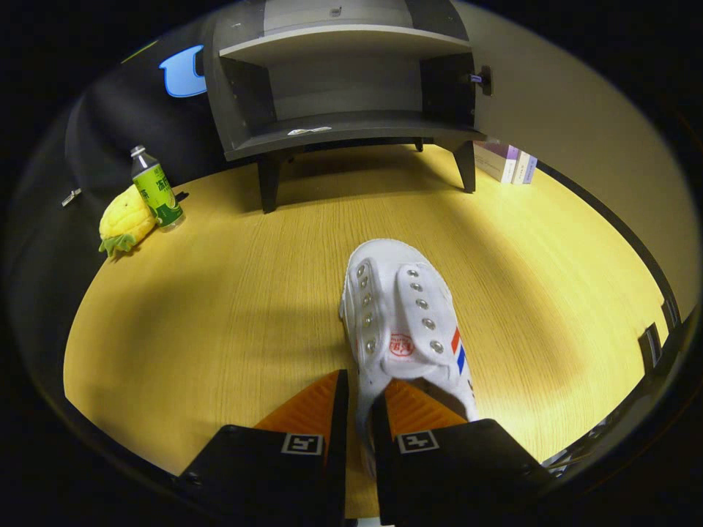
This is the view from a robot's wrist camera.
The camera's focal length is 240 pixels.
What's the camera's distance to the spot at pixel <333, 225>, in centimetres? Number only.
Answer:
31.7
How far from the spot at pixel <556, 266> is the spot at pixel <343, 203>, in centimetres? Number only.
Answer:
33.0
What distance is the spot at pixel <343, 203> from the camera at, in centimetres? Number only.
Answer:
35.4
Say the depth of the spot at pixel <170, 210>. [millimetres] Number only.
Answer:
356
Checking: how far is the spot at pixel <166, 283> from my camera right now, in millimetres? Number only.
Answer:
263
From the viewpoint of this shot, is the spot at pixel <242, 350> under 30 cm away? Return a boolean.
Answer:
True
